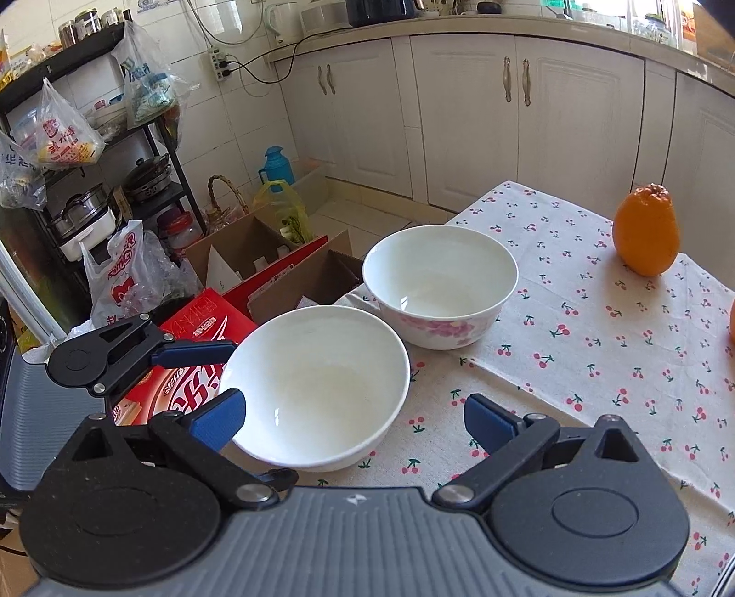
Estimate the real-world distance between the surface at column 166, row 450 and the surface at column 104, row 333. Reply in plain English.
0.160 meters or so.
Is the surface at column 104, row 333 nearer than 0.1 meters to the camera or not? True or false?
false
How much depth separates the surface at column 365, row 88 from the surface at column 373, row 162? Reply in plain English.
Roughly 0.264 meters farther from the camera.
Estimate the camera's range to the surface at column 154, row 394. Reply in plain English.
It's 0.443 meters away.
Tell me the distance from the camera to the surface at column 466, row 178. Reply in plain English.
I'd say 1.097 meters.
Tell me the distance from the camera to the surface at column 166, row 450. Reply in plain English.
That's 0.071 meters.
